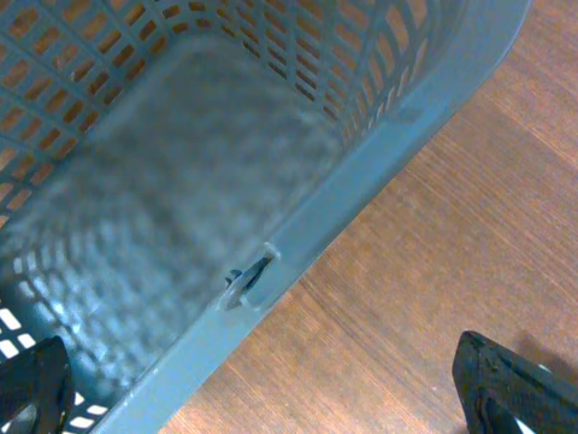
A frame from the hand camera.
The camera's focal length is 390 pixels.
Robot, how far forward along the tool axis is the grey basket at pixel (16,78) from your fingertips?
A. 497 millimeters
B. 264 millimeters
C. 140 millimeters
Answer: B. 264 millimeters
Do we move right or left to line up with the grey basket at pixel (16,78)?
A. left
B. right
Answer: A. left
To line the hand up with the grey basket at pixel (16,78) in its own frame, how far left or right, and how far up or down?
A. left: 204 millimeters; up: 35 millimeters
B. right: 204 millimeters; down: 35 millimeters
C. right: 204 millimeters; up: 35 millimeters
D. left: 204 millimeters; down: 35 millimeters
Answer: A. left: 204 millimeters; up: 35 millimeters
